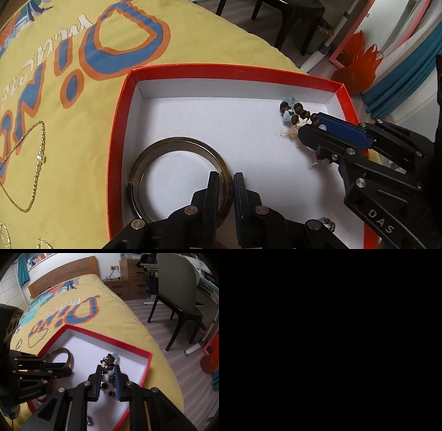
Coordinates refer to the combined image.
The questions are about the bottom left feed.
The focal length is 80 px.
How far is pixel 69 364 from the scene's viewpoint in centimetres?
14.9

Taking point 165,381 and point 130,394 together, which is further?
point 165,381

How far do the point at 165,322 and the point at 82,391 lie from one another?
3.931 feet

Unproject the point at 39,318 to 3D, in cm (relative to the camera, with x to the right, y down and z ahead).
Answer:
(-41.1, -15.8, 35.7)

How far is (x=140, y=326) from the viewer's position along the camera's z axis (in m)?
0.23

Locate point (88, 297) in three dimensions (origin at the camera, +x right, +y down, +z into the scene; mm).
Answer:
(-106, -253, 386)

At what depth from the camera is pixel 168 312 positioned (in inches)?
41.33

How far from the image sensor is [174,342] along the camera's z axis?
2.291 feet

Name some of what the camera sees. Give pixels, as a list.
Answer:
- bead bracelet (109, 361)

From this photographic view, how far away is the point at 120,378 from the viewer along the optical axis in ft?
0.28

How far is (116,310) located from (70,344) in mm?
193

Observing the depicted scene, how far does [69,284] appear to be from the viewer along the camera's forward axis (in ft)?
2.93

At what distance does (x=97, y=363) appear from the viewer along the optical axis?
0.15m

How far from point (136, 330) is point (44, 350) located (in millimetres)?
235

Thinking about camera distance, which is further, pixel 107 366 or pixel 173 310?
pixel 173 310

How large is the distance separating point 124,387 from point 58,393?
2.56 inches

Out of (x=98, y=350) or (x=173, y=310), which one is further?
(x=173, y=310)

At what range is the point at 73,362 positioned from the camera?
0.16m
